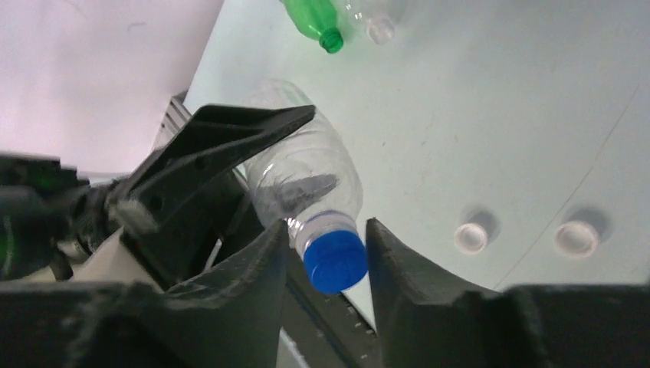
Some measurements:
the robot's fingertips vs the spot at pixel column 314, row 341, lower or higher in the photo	higher
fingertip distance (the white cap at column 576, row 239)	10.3 inches
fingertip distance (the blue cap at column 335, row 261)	0.7 inches
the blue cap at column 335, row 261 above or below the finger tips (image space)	below
